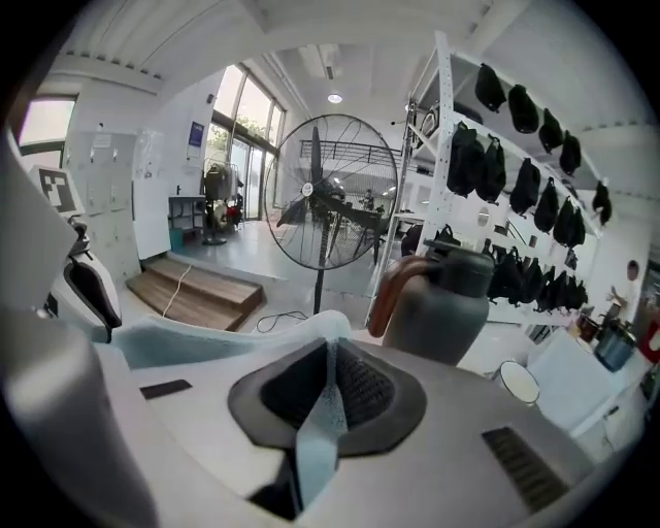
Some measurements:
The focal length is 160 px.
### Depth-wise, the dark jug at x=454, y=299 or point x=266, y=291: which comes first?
The dark jug at x=454, y=299.

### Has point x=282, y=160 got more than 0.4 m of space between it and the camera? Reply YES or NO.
YES.

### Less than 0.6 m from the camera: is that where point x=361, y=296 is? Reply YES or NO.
NO.

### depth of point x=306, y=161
0.73 m.

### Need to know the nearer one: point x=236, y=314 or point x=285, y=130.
Point x=236, y=314.

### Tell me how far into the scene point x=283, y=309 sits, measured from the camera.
1.48 m.

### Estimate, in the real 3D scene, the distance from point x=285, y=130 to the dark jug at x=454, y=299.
7.16 m.

